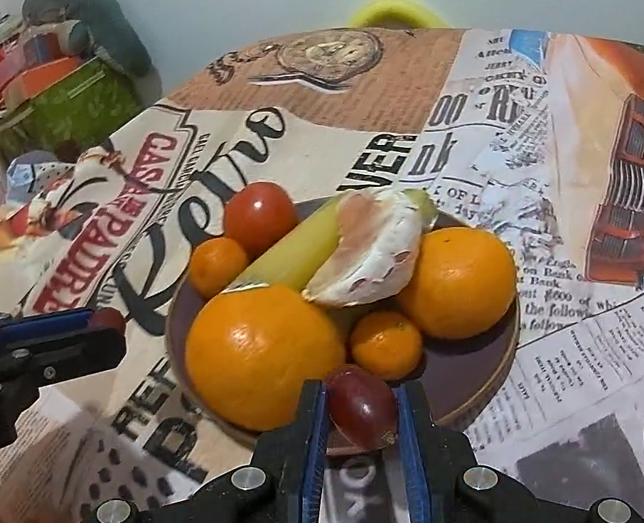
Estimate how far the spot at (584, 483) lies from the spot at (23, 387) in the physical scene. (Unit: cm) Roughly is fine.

22 centimeters.

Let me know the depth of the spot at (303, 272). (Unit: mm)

232 millimeters.

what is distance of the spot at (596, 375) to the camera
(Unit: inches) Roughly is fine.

7 inches.

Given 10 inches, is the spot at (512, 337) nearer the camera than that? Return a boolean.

True

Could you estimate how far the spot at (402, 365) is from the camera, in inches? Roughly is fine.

8 inches.

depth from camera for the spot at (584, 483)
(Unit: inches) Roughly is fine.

6 inches.

